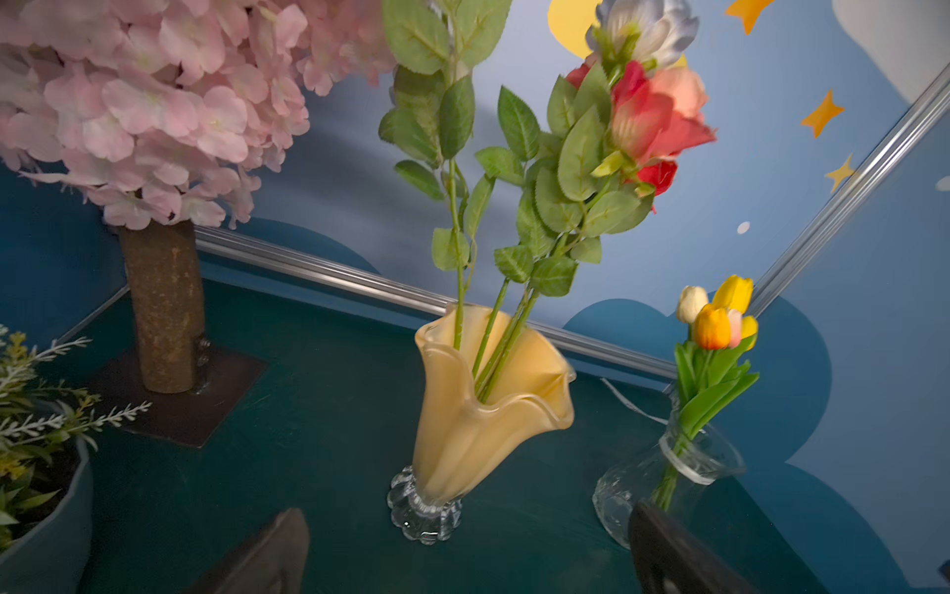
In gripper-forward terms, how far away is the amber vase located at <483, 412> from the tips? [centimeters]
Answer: 13 cm
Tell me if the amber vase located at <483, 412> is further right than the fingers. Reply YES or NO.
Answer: YES
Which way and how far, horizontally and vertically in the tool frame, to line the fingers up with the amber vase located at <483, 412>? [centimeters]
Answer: right: 1 cm, down: 9 cm
